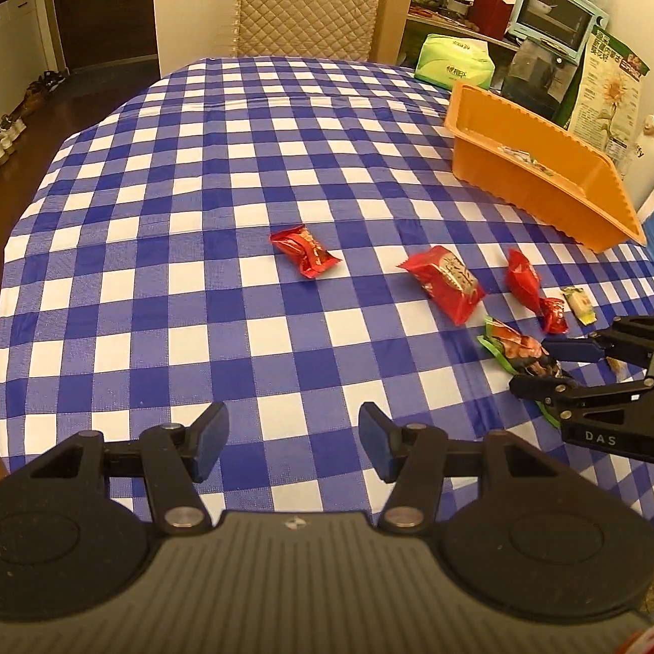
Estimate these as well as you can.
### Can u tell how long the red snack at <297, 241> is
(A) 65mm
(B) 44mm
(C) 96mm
(B) 44mm

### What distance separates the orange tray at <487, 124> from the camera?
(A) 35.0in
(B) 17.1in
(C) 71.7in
(B) 17.1in

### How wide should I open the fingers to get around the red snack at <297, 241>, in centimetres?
2.3cm

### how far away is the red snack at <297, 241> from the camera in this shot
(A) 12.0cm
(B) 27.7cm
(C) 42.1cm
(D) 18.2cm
(B) 27.7cm

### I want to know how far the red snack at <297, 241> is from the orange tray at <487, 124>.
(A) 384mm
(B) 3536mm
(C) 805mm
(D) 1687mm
(A) 384mm

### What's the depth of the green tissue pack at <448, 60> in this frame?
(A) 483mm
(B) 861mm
(A) 483mm

